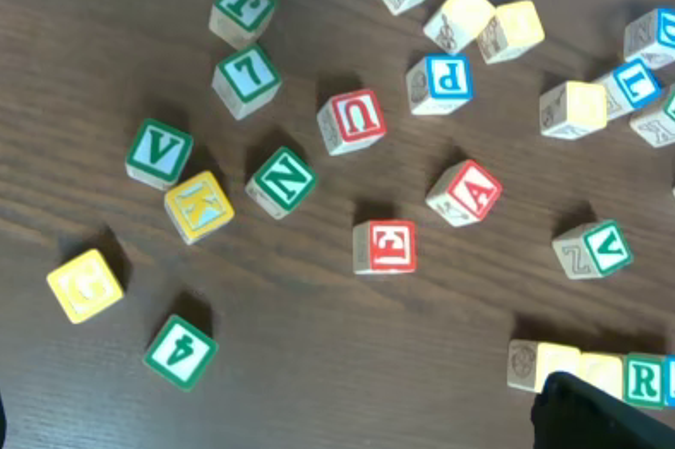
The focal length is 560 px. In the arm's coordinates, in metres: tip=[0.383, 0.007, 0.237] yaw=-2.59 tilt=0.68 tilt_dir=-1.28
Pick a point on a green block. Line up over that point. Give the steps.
Green block: pixel (182, 350)
Spot straight below the gripper: (181, 346)
Gap right in the image ≈ 0.001 m
Gap up in the image ≈ -0.003 m
Image right, in the arm's axes = (cos(yaw), sin(yaw)) = (cos(-2.59), sin(-2.59)) = (-0.852, -0.524)
Image up, in the arm's axes = (-sin(yaw), cos(yaw)) = (0.524, -0.852)
Move = gap right * image right + gap up * image up = 0.001 * (-0.852, -0.524) + (-0.003) * (0.524, -0.852) = (-0.002, 0.002) m
Target = tip + move = (0.383, 0.007) + (-0.002, 0.002) = (0.381, 0.009) m
Length of the move = sqrt((-0.002)^2 + 0.002^2) = 0.003 m
Lined up already (within 0.02 m)? 0.003 < 0.02, so yes
